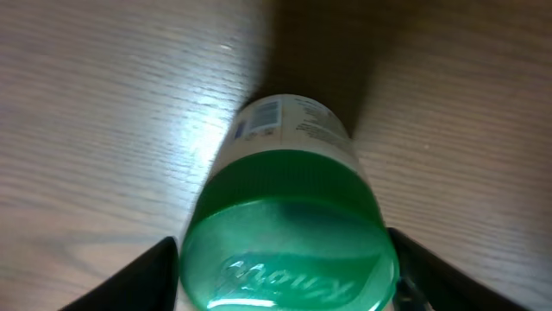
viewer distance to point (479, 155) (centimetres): 15
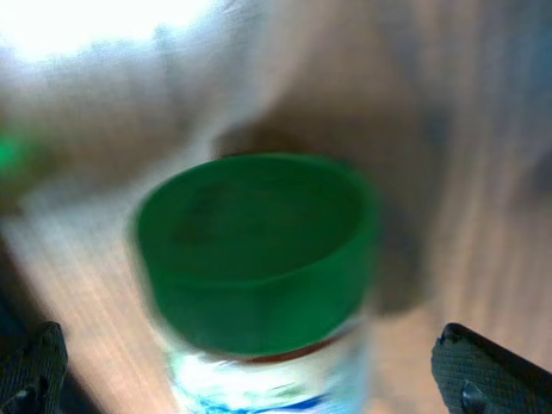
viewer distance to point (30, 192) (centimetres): 15
